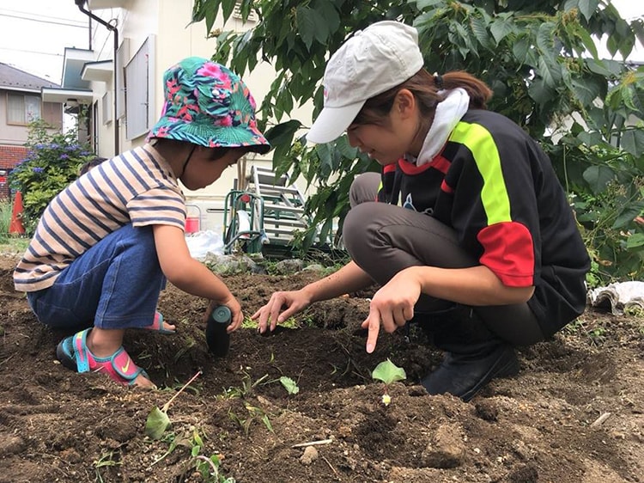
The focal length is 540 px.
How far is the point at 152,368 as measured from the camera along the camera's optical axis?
1744 mm

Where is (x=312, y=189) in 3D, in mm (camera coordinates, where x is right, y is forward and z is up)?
(-116, 6992, 669)

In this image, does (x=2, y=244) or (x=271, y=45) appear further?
(x=2, y=244)

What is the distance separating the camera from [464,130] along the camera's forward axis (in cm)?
141

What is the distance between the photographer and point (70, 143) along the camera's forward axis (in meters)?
11.4

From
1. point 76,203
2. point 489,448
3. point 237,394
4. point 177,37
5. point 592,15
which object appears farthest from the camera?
point 177,37

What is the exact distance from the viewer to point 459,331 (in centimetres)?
160

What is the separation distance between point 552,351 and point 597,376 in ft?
0.80

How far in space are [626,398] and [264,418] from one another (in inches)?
36.1

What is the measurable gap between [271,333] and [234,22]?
5379 millimetres

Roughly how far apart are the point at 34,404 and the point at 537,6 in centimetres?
220

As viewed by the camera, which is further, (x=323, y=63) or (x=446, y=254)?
(x=323, y=63)

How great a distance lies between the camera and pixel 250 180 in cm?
626

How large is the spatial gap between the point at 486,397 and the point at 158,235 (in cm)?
100

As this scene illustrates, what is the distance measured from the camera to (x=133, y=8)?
8.35 meters

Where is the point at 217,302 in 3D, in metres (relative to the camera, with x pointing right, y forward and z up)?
(-0.32, 1.66, -0.19)

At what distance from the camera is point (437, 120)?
1417mm

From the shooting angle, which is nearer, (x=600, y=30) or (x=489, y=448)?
(x=489, y=448)

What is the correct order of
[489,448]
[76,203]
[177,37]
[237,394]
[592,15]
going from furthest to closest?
[177,37] > [592,15] > [76,203] > [237,394] > [489,448]

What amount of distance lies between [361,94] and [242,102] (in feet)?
1.49

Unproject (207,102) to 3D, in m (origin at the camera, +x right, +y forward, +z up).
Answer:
(-0.33, 1.58, 0.40)

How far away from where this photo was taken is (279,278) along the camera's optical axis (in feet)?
10.2

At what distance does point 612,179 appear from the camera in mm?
2127
